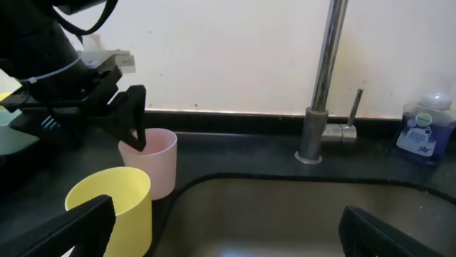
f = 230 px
To bring the faucet to the yellow cup at (122, 182), is the motion to the right or to the left in the image?
=> left
To reach the faucet, which way would the pink cup at (154, 160) need to slide across the image, right or left?
=> right
Would getting the yellow cup at (122, 182) to the faucet involve moving it closer to the camera or farther from the camera?
=> farther
In the displayed image, does the yellow cup at (122, 182) lie down or up relative to the faucet?
=> down
